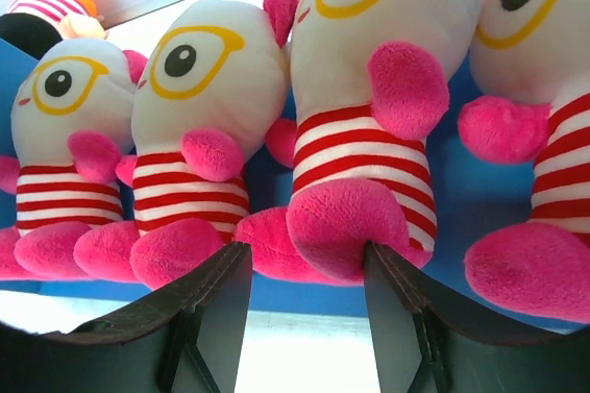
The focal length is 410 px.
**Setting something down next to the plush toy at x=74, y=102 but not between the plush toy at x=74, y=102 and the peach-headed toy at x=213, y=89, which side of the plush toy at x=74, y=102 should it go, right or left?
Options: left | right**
left

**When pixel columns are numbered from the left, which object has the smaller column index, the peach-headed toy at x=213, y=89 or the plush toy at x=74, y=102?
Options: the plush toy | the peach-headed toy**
the plush toy

